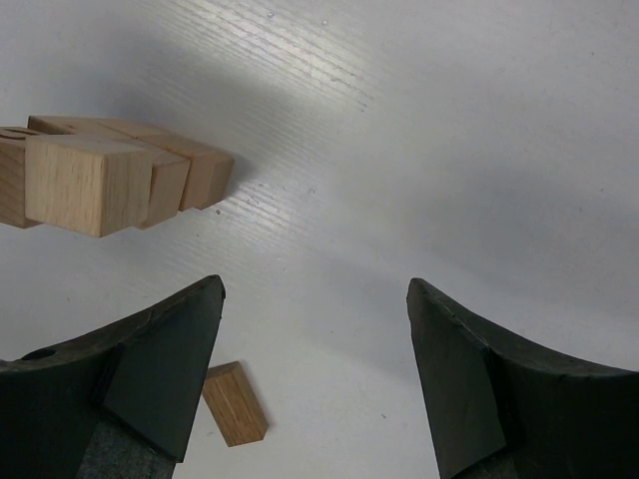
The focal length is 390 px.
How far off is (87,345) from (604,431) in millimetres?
92

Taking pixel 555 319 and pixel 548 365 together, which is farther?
pixel 555 319

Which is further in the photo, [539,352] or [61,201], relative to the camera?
[61,201]

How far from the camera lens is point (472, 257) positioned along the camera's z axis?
9.49 inches

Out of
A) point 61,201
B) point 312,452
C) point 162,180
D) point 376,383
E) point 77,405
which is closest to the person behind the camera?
point 77,405

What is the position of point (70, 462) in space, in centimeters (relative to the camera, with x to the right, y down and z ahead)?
(-4.5, 4.0, 6.8)

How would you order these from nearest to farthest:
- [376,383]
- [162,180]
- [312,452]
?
[162,180] → [376,383] → [312,452]

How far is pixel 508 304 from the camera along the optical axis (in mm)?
246

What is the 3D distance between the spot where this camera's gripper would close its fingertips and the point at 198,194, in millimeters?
94

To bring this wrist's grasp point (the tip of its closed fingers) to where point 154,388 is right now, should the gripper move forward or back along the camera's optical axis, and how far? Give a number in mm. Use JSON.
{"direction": "back", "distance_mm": 55}

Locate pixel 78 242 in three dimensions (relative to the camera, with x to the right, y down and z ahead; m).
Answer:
(-0.177, 0.004, 0.276)

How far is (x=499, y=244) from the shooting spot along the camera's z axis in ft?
0.776

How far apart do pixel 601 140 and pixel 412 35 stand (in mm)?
119

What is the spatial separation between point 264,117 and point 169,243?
10.8 centimetres

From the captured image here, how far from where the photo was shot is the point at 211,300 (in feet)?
0.451

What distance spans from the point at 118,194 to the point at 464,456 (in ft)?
0.443

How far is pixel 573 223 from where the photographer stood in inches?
8.95

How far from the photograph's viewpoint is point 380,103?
22.4 cm

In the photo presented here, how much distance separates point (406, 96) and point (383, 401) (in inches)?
8.05

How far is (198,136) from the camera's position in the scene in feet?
0.799

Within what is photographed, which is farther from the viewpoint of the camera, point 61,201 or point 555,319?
point 555,319

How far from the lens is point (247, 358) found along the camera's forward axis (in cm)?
28.3

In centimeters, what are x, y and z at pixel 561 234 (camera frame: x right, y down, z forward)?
(13.8, -0.2, 23.0)

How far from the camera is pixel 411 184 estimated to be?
0.234 m

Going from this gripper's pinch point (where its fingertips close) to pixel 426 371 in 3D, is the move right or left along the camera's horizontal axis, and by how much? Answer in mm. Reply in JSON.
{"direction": "right", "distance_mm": 35}

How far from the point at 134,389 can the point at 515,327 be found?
9.17 inches

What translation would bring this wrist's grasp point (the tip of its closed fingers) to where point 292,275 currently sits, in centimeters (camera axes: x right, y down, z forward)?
(-1.8, 0.7, 11.1)
